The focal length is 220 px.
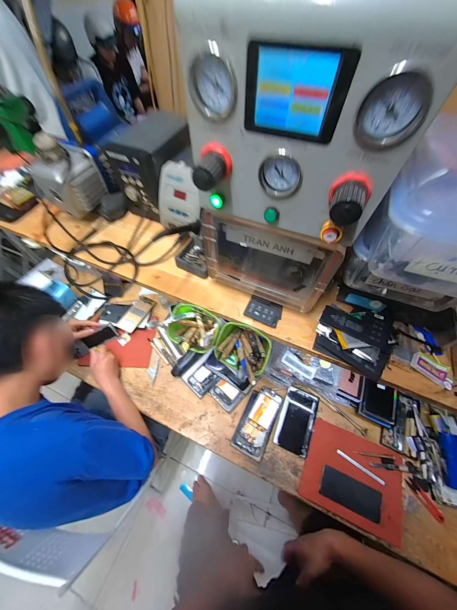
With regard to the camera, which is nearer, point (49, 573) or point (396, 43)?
point (396, 43)

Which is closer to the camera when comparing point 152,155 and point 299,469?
point 152,155

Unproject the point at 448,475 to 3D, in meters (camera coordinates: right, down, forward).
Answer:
(0.562, 0.437, 0.556)

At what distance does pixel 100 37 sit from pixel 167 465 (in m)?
2.621

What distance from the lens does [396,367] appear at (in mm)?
359

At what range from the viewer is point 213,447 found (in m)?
0.623

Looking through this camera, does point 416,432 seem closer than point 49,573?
No

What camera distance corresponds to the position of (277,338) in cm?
39.7

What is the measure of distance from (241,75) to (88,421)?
24.95 inches

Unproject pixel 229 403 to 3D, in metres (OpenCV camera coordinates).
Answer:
(0.003, 0.305, 0.674)

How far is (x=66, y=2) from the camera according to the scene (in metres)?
1.246

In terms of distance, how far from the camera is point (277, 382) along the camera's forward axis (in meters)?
0.684

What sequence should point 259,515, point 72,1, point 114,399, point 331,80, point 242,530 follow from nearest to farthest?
point 331,80, point 114,399, point 242,530, point 259,515, point 72,1

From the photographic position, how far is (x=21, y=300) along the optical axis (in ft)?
1.609

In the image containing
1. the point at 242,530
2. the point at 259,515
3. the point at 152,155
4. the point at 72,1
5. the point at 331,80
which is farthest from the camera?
the point at 72,1

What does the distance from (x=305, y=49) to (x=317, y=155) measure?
0.069 metres

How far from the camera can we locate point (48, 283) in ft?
2.525

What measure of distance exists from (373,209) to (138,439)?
680 millimetres

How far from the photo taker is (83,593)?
0.864 metres

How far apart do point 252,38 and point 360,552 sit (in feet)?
2.476

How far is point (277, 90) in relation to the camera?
6.85 inches

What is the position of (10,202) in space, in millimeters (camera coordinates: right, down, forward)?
(-538, -254, 537)

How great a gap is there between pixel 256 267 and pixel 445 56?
40.7 cm
